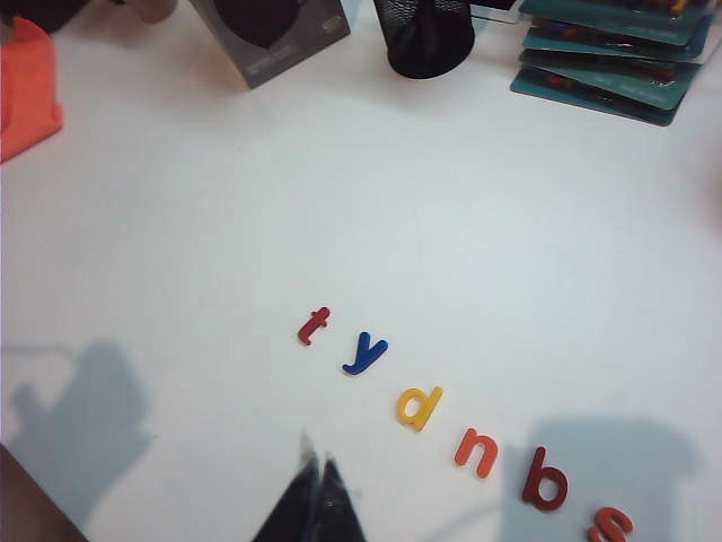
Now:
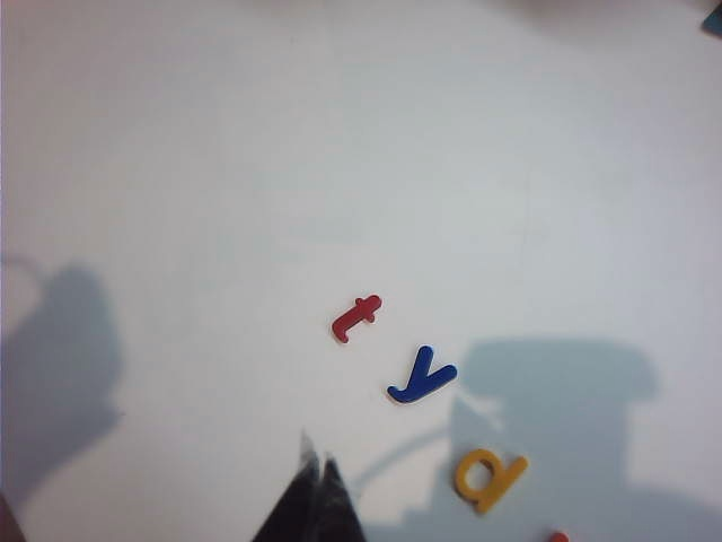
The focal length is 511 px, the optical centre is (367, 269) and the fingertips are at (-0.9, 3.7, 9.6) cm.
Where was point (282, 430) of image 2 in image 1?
[275, 424]
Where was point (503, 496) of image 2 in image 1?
[430, 415]
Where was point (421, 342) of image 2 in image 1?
[360, 330]
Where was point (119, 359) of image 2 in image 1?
[144, 399]
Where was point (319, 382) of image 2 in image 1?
[294, 376]
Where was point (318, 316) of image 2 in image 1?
[287, 331]
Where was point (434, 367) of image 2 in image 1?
[372, 344]
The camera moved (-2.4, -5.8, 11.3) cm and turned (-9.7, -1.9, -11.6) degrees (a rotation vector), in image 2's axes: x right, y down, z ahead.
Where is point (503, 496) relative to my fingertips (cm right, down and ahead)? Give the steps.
Same point in image 1: (430, 415)
Lens distortion: small
With the camera's turn undone = (430, 415) rotated by (9.7, 1.9, 11.6) degrees = (424, 337)
Shift in y = 337 - 496 = -159 px
Pixels from centre = 337 - 269 = 68 px
Depth = (focal length * move down - pixels from centre * move ahead) / shift = (511 * (-5.8) - 68 * 11.3) / (-159) = (-2963.8 - 768.4) / (-159) = -3732.2 / (-159) = 23.5 cm
Right of the camera = (x - centre x) * depth / focal length = (503 - 367) * 23.5 / 511 = 6.3 cm
Down from the camera = (y - centre y) * depth / focal length = (496 - 269) * 23.5 / 511 = 10.4 cm
From the fingertips = (right, down, depth) - fingertips = (6.3, 10.4, 23.5) - (-0.9, 3.7, 9.6) = (7.2, 6.7, 13.9) cm
Would closing now pinch that exact spot? no
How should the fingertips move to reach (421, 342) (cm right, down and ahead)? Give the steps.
Same point in image 1: (360, 330)
Lens distortion: small
With the camera's turn undone = (360, 330) rotated by (9.7, 1.9, 11.6) degrees = (374, 243)
Shift in y = 243 - 342 = -99 px
Pixels from centre = 243 - 269 = -26 px
Depth = (focal length * move down - pixels from centre * move ahead) / shift = (511 * (-5.8) - (-26) * 11.3) / (-99) = (-2963.8 - (-293.8)) / (-99) = -2670 / (-99) = 27.0 cm
Right of the camera = (x - centre x) * depth / focal length = (421 - 367) * 27.0 / 511 = 2.9 cm
Down from the camera = (y - centre y) * depth / focal length = (342 - 269) * 27.0 / 511 = 3.9 cm
From the fingertips = (right, down, depth) - fingertips = (2.9, 3.9, 27.0) - (-0.9, 3.7, 9.6) = (3.8, 0.2, 17.4) cm
Would closing now pinch that exact spot? no
